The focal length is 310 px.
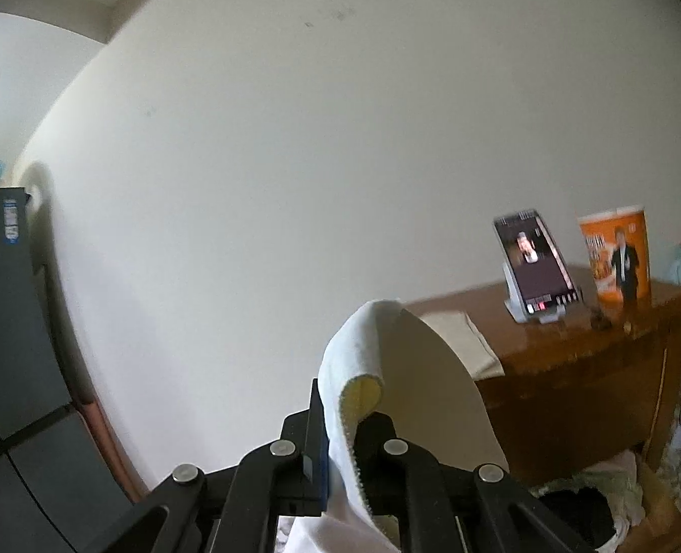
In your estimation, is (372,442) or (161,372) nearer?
(372,442)

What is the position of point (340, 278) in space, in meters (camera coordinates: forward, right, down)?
(0.718, 0.000, 0.005)

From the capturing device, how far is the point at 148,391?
86.6cm

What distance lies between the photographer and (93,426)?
0.899 m

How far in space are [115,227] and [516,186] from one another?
116.8 centimetres

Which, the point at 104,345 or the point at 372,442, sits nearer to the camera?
the point at 372,442

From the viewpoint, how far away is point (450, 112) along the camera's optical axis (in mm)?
628

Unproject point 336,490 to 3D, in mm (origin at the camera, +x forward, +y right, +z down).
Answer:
(70, -1, 58)

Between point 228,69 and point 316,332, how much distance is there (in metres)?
0.796

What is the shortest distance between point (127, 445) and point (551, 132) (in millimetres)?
1799

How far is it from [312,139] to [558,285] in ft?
2.021

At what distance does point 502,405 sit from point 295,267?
559 mm

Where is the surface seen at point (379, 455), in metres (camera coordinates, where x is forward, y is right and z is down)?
(0.076, 0.011, 0.050)

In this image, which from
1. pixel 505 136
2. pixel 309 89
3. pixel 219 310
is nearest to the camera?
pixel 505 136

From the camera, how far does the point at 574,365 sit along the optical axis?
0.858 ft

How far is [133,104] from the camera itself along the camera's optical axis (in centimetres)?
77.5

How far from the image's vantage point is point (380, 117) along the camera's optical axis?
665 mm

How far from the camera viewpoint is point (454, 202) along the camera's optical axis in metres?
0.653

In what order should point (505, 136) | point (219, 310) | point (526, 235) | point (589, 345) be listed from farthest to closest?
1. point (219, 310)
2. point (505, 136)
3. point (526, 235)
4. point (589, 345)

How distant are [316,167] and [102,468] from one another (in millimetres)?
1431

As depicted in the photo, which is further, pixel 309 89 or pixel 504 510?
pixel 309 89

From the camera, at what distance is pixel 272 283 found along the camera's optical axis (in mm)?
750

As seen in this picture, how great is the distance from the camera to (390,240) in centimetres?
68.9
